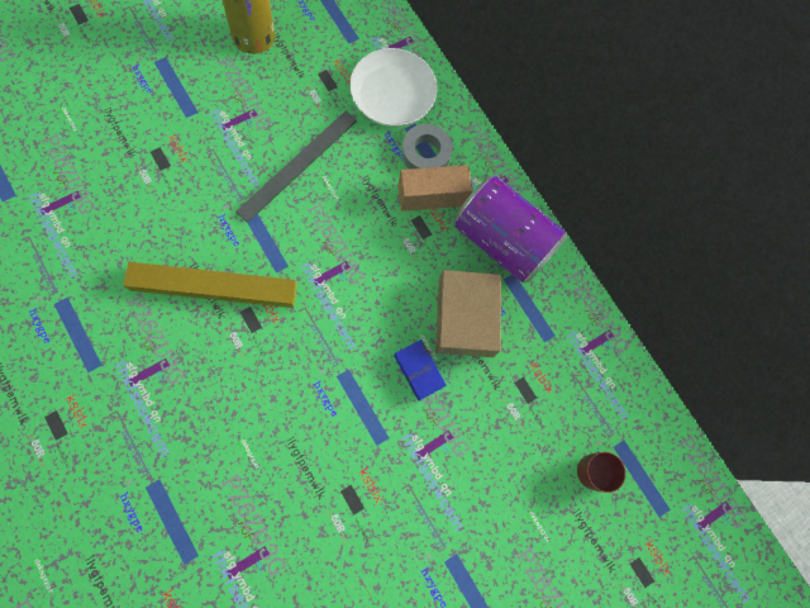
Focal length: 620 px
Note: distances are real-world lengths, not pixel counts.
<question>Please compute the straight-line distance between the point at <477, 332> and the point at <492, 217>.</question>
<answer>5 inches.</answer>
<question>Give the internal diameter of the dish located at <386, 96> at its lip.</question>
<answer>4 inches.</answer>
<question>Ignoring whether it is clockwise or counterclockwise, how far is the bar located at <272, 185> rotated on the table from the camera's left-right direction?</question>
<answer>48 degrees.</answer>
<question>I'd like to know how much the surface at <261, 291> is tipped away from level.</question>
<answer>0 degrees.</answer>
